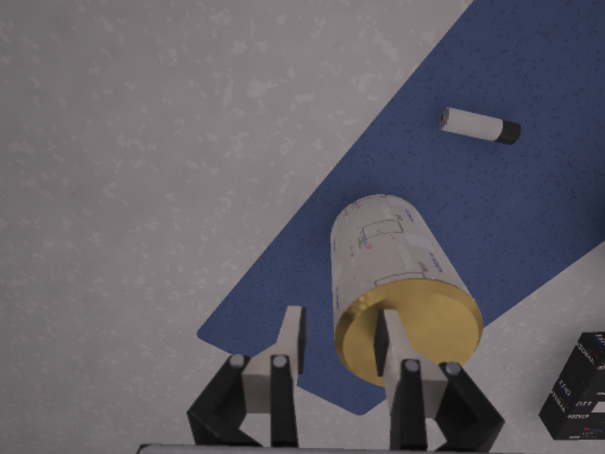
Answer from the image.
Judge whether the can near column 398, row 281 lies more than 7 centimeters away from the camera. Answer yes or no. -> yes
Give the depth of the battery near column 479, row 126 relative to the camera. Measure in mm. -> 187
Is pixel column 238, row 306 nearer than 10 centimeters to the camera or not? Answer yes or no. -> no
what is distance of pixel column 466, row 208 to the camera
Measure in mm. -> 228
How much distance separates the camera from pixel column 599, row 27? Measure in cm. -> 16.9
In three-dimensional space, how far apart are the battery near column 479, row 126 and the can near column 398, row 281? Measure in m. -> 0.124
